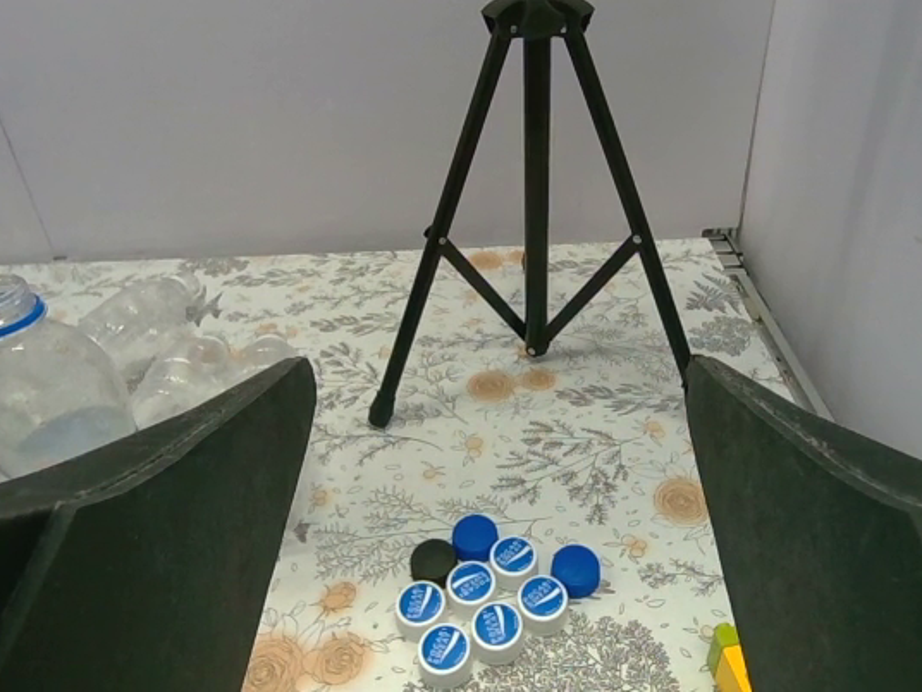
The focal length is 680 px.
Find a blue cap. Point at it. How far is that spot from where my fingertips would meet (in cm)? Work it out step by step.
Where the fingertips would meet: at (498, 373), depth: about 14.9 cm
Blue cap: at (575, 567), depth: about 40.9 cm
Forward = object depth - fingertip depth = 40.9 - 14.9 = 26.0 cm
Right of the fingertips: about 4.4 cm
Down from the fingertips: about 15.1 cm
Total distance = sqrt(forward^2 + right^2 + down^2) = sqrt(26.0^2 + 4.4^2 + 15.1^2) = 30.4 cm
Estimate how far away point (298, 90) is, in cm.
68.6
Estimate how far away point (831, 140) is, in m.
0.556
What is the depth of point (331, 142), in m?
0.717
